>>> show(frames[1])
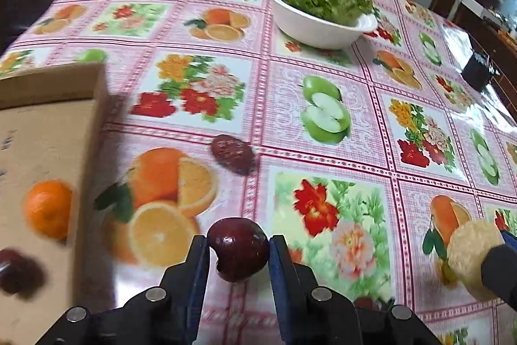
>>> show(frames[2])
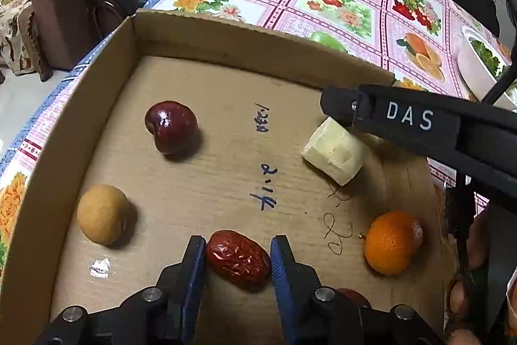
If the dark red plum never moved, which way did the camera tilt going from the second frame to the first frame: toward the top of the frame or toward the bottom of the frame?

toward the top of the frame

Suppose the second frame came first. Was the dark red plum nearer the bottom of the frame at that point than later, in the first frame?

no

